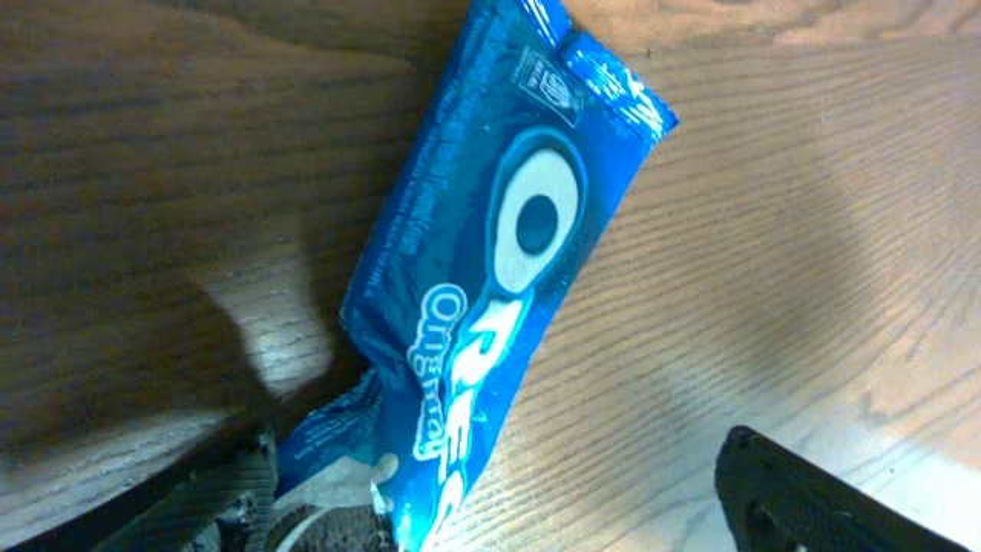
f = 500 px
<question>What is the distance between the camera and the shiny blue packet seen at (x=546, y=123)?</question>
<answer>9.6 centimetres</answer>
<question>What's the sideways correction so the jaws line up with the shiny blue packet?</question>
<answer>1.1 centimetres right</answer>
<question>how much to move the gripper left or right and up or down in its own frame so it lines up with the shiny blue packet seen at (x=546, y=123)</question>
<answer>1.1 centimetres right, 5.7 centimetres up</answer>
